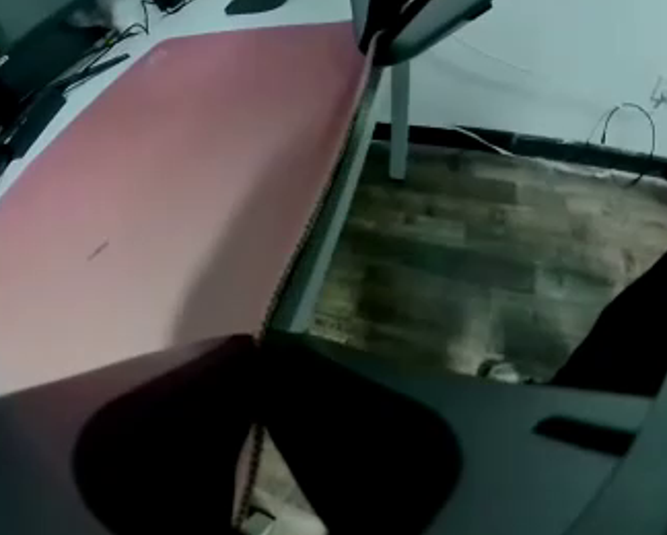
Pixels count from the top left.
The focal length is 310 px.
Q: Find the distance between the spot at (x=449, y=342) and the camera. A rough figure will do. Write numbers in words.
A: Eighty-four centimetres
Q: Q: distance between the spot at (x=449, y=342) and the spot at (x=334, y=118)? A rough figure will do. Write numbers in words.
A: Seventy-seven centimetres
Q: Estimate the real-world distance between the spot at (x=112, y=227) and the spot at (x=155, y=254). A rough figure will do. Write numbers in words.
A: Five centimetres
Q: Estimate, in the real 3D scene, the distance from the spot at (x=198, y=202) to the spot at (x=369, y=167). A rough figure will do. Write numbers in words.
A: One hundred one centimetres
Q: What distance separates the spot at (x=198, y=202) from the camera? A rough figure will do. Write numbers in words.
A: Eighteen centimetres
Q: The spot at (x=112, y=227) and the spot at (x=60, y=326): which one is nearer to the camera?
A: The spot at (x=60, y=326)
